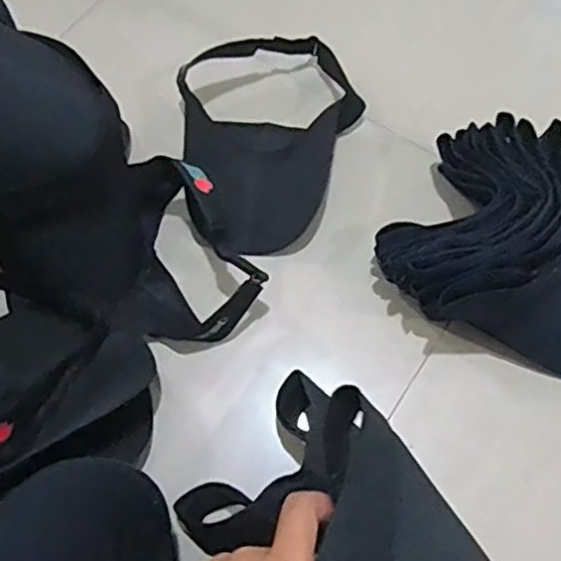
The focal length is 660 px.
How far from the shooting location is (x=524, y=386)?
0.642m

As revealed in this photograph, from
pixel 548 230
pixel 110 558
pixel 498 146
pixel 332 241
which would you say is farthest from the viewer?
pixel 332 241

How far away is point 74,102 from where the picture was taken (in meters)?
0.614

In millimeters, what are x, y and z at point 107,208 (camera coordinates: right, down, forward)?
(-176, -74, 680)

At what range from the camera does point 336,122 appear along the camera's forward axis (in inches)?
29.89

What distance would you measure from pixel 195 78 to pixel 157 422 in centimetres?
40.6

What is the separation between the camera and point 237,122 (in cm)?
79.4

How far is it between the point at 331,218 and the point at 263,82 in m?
0.208

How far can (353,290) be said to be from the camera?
71.1cm

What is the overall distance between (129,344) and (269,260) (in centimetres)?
17.1

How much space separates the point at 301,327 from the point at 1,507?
32.5cm

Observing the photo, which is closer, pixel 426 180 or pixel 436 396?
pixel 436 396

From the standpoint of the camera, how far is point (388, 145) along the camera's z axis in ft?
2.525

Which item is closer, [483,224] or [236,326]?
[483,224]

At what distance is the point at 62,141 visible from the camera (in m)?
0.619

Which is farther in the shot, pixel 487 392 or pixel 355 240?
pixel 355 240

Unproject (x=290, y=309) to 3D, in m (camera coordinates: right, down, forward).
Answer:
(0.011, 0.030, 0.706)

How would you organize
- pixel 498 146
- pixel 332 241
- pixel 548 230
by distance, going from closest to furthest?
pixel 548 230
pixel 498 146
pixel 332 241

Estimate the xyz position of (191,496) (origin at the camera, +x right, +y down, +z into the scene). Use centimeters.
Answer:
(-8.0, 19.4, 60.4)

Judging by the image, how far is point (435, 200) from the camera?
2.420 ft

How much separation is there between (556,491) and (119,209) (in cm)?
50.5

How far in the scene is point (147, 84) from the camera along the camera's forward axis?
0.786m

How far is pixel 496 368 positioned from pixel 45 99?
49.4 centimetres
